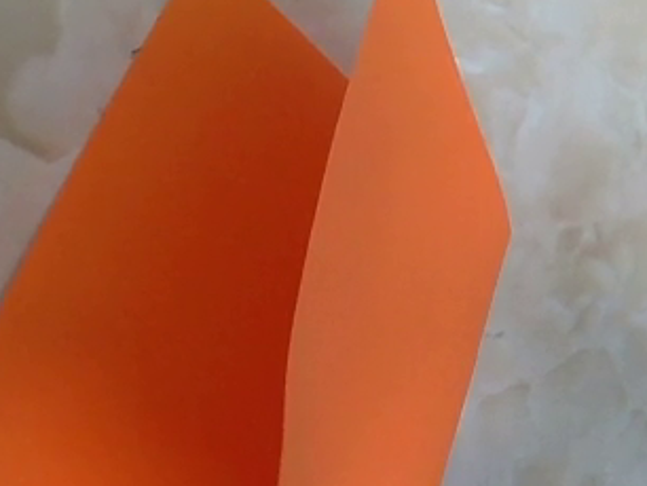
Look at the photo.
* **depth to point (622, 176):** 22 centimetres.
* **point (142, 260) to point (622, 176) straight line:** 14 centimetres.
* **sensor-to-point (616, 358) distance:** 23 centimetres.
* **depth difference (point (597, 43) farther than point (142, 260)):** 7 centimetres.
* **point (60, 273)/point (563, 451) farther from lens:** Point (563, 451).
